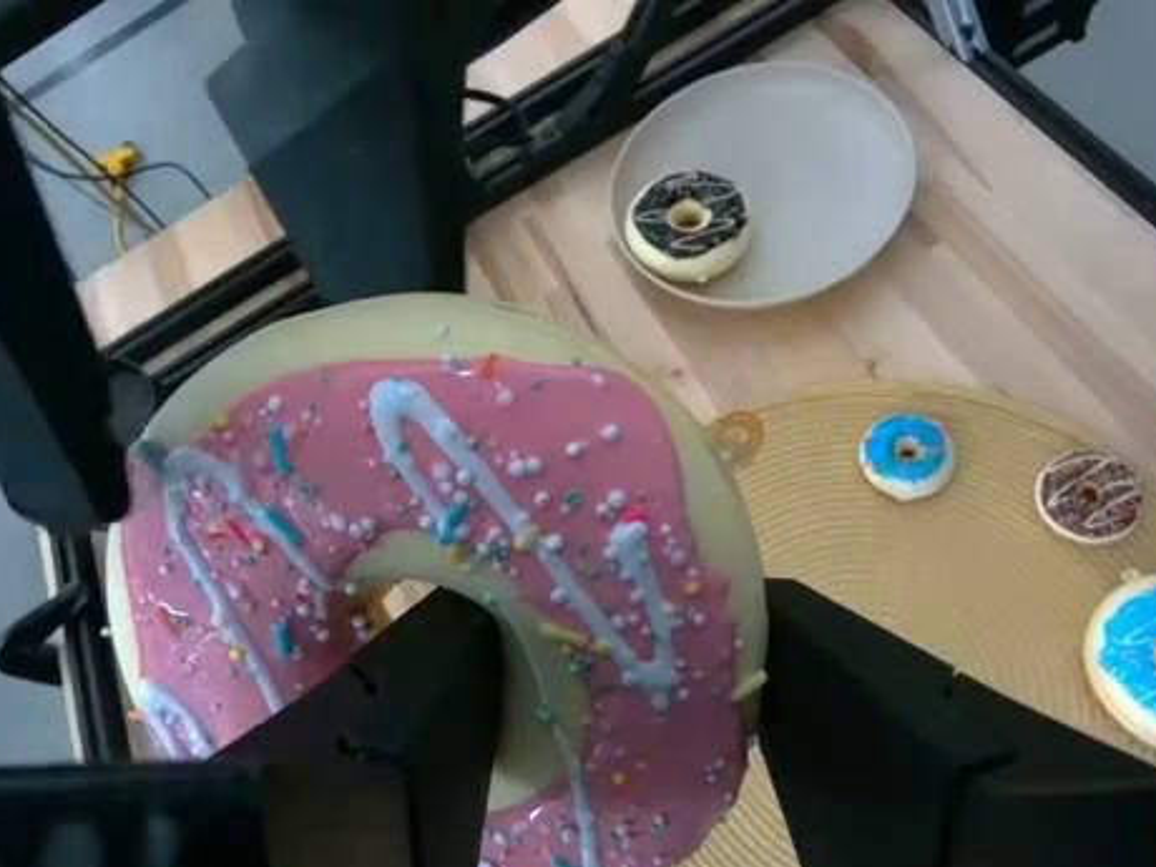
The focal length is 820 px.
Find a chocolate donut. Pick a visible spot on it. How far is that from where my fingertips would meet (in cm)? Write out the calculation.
Where the fingertips would meet: pixel (632, 602), depth ≈ 11.0 cm
Chocolate donut: pixel (1089, 486), depth ≈ 42.0 cm
Forward = object depth - fingertip depth = 42.0 - 11.0 = 31.0 cm
Right of the fingertips ≈ 26.7 cm
Down from the fingertips ≈ -0.5 cm
Straight-line distance = √(forward² + right² + down²) = √(31.0² + 26.7² + (-0.5)²) = 40.9 cm
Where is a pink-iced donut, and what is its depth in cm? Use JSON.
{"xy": [413, 438], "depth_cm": 8.0}
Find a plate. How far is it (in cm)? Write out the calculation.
Location: (787, 126)
Edge pixels: (611, 185), (913, 185)
Apparent span = 913 - 611 = 302 px
True span ≈ 19.6 cm
Distance = focal length × true span / apparent span = 820 × 19.6 / 302 = 53.2 cm
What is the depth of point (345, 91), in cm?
12.3
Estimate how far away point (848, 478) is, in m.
0.470
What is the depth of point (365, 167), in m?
0.123
